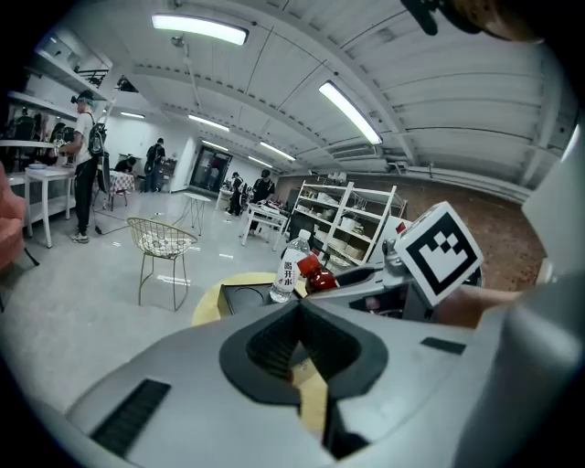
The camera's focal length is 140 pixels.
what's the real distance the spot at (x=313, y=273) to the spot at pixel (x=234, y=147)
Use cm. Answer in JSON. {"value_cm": 632}
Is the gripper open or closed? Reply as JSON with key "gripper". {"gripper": "open"}
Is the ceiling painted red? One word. No
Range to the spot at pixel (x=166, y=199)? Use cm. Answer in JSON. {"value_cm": 335}
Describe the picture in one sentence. A fisheye view over a grey and black gripper shows a bright white room with a clear labelled bottle on a yellow surface, a wire chair, shelves, tables and several people in the background.
